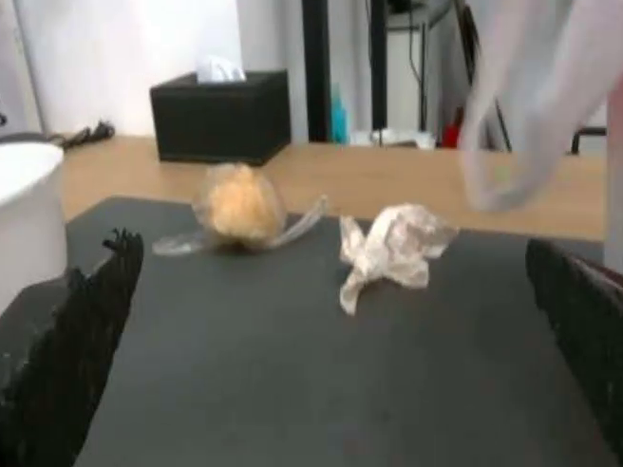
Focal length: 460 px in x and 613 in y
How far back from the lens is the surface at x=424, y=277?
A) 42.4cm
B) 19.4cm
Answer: A)
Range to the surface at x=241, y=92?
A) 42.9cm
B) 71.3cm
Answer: B)
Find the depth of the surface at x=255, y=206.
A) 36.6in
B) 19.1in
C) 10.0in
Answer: B)
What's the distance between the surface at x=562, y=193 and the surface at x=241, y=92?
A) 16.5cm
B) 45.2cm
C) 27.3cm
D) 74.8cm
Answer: B)
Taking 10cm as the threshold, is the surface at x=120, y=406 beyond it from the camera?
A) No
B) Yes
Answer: B)
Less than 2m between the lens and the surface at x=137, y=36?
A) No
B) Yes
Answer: B)
